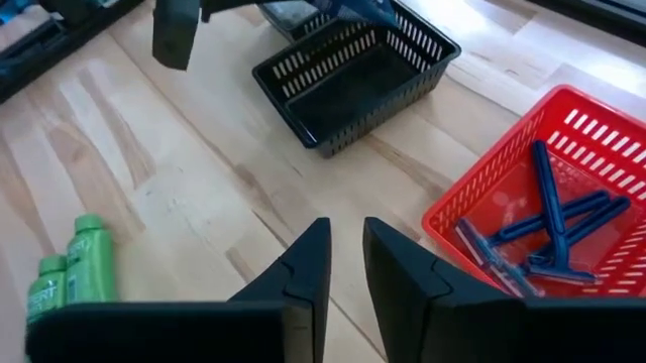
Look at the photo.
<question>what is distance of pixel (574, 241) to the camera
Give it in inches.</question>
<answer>9.1 inches</answer>
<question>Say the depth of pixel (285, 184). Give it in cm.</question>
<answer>31.1 centimetres</answer>
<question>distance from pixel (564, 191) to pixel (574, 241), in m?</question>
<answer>0.042 metres</answer>
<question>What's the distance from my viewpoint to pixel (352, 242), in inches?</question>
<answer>10.8 inches</answer>
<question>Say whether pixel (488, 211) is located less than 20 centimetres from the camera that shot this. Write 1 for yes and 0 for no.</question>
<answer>0</answer>
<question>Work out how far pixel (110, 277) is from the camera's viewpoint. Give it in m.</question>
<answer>0.291 metres</answer>
